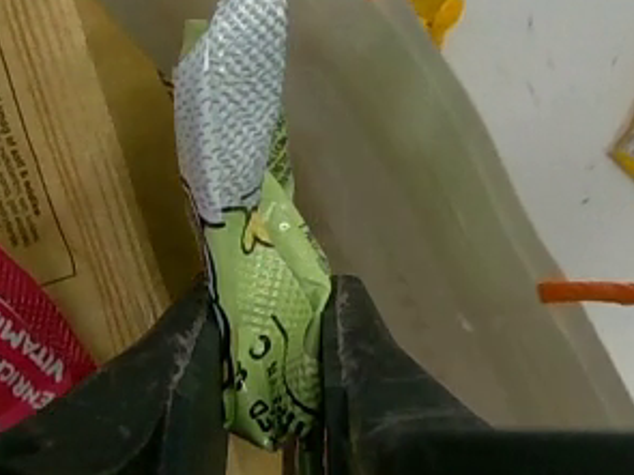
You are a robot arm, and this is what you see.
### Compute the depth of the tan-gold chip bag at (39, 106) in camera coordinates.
Approximately 17.3 centimetres

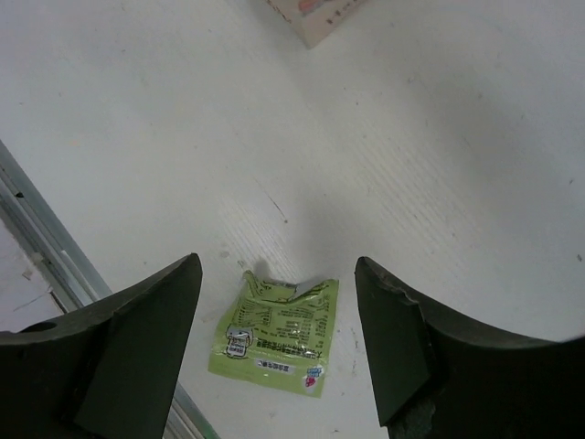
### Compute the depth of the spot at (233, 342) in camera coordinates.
Approximately 27.6 centimetres

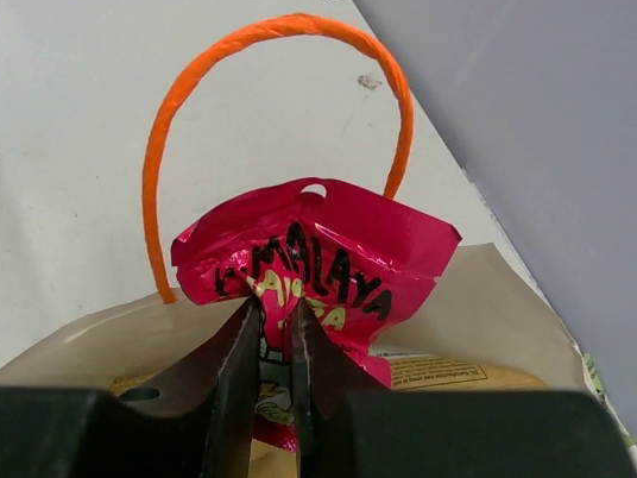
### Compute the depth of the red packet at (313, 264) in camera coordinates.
Approximately 13.7 centimetres

